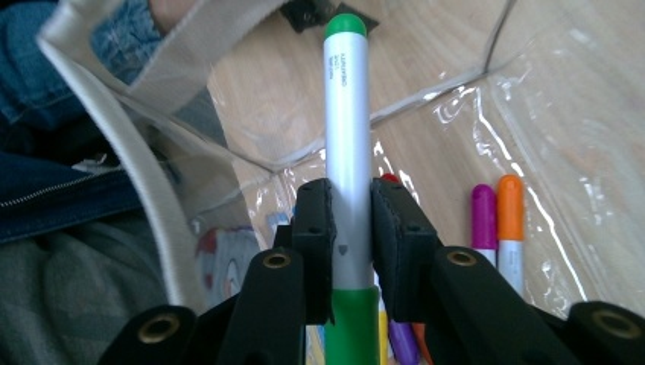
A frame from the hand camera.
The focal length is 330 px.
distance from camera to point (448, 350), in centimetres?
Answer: 6.7 centimetres.
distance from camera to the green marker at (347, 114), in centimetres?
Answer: 11.6 centimetres.
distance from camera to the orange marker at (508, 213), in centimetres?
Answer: 22.9 centimetres.
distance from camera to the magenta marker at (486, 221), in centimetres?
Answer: 23.2 centimetres.
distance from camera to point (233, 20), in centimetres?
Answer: 15.0 centimetres.
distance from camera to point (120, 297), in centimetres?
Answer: 27.5 centimetres.
